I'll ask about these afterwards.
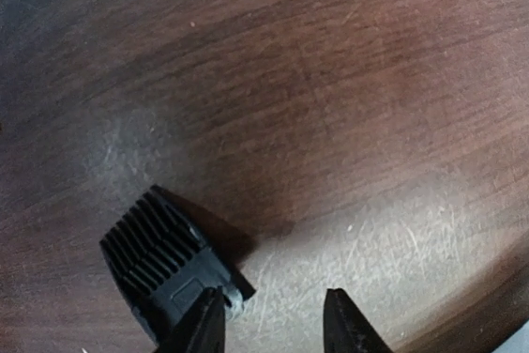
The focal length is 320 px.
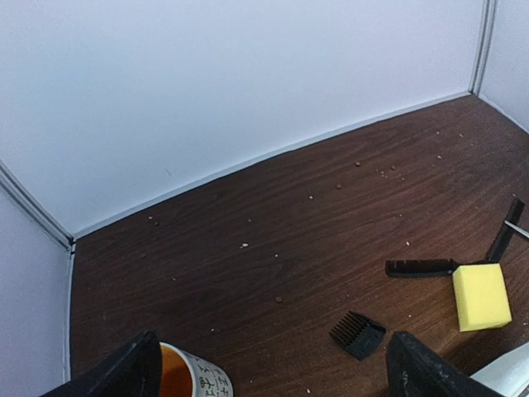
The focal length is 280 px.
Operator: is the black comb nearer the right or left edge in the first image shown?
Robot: left
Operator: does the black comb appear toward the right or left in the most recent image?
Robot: right
